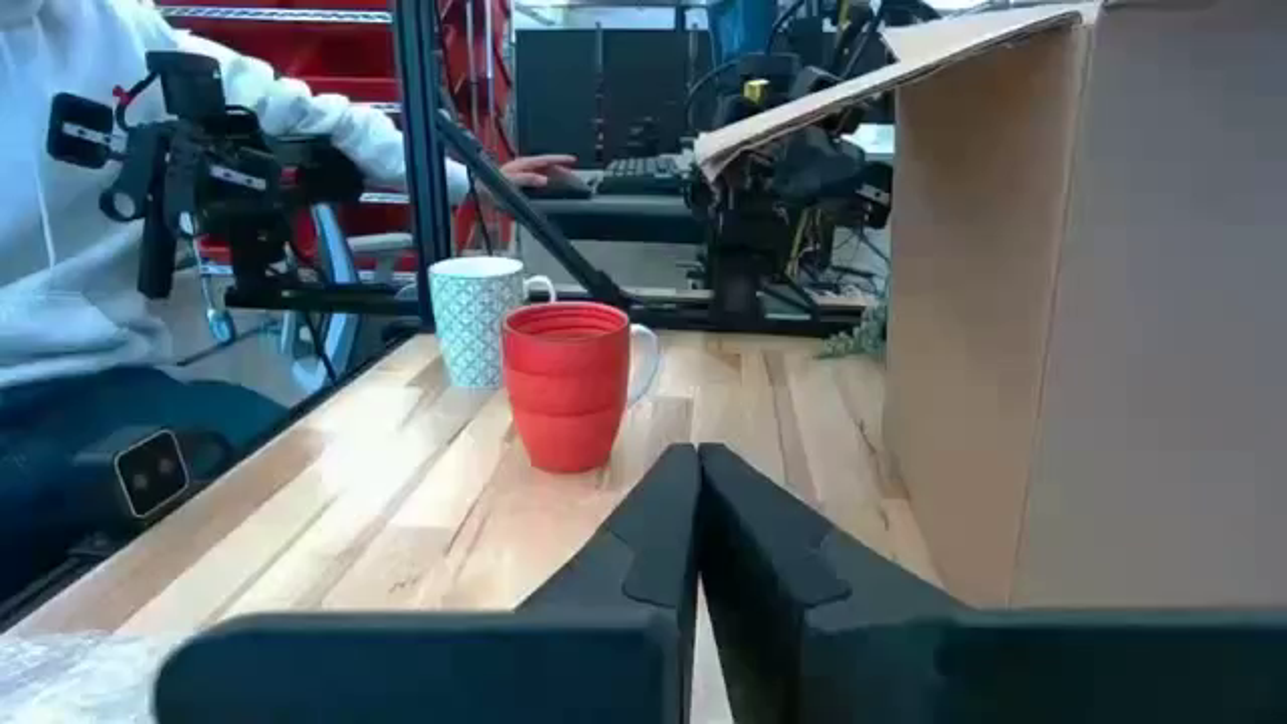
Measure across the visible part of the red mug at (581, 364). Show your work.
Real span: about 12.0 cm
Opposite edges: (581, 302), (581, 471)
Span in the image = 471 - 302 = 169 px
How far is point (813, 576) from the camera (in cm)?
6.4
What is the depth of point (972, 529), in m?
0.318
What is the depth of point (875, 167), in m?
0.569
